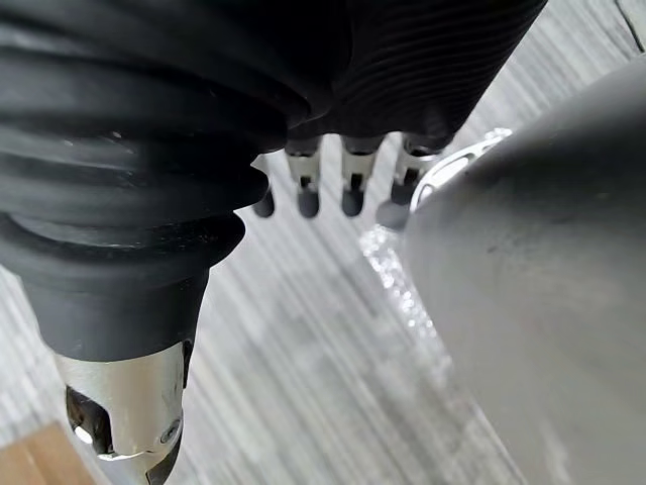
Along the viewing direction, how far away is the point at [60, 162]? around 2 in
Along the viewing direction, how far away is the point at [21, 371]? around 35 in
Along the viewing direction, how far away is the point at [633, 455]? around 5 in
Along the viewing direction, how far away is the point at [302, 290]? around 25 in
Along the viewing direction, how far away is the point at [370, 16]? around 2 in
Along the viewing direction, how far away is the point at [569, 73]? around 21 in
